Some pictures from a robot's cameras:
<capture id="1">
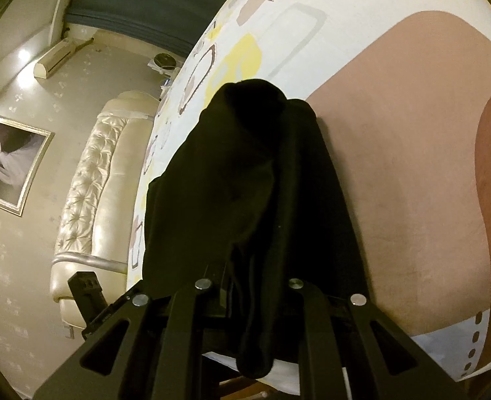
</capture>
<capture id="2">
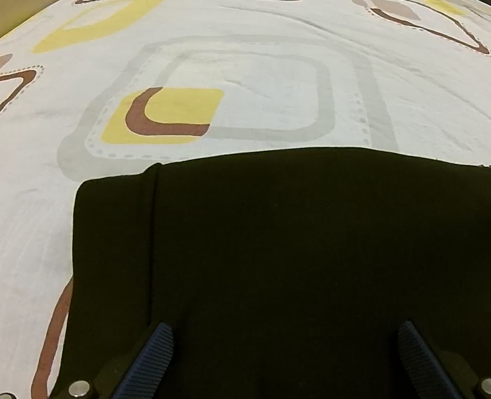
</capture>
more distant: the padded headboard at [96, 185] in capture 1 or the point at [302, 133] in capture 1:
the padded headboard at [96, 185] in capture 1
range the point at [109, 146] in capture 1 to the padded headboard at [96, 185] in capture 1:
35.9 cm
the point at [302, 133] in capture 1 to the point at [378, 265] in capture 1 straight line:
9.3 cm
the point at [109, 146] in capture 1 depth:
131.9 cm
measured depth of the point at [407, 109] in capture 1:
8.3 cm
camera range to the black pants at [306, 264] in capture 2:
11.1 cm
